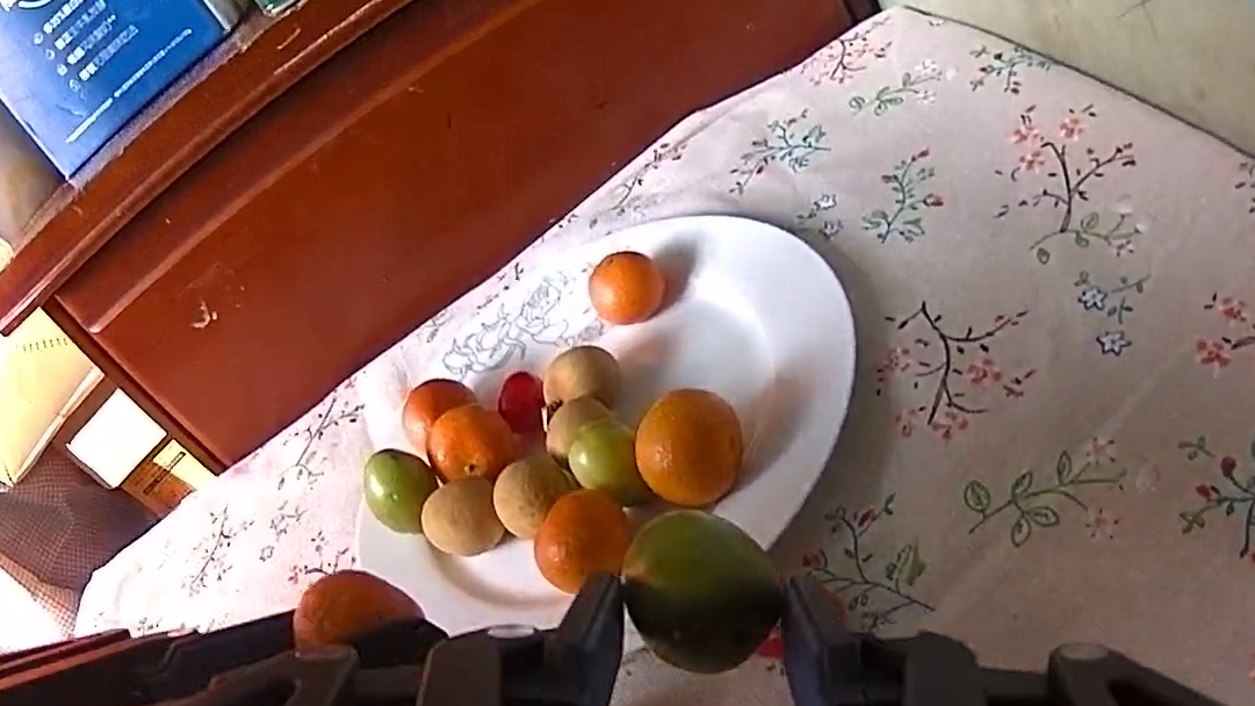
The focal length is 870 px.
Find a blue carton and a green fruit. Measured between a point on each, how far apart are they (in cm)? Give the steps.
Blue carton: at (80, 26), depth ≈ 35.4 cm
Green fruit: at (706, 597), depth ≈ 13.3 cm
Offset in the image plane ≈ 41.1 cm
Depth offset = 35.4 - 13.3 = 22.1 cm
Distance = sqrt(offset in the image plane^2 + depth offset^2) = sqrt(41.1^2 + 22.1^2) = 46.7 cm
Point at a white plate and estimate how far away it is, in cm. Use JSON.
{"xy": [751, 325], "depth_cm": 30.7}
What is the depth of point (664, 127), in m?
0.428
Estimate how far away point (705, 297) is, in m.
0.329
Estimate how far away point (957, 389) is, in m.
0.248
